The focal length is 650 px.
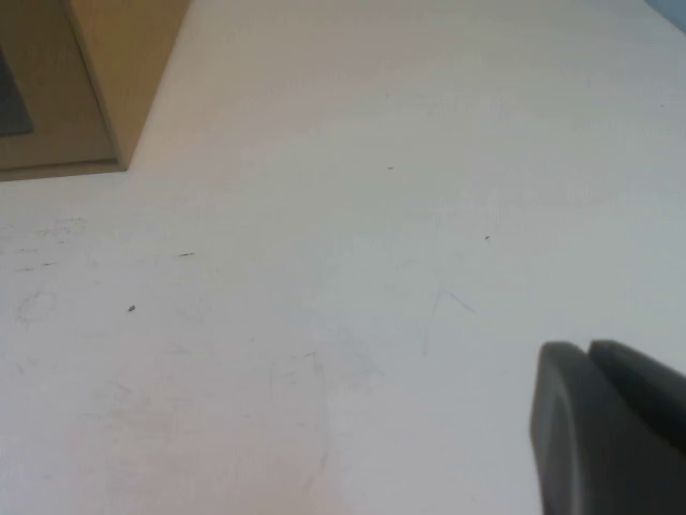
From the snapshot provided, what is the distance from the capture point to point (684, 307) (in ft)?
0.834

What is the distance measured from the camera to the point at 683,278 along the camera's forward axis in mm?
266

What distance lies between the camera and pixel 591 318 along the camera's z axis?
25.5 centimetres

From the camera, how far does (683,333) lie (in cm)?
24.5
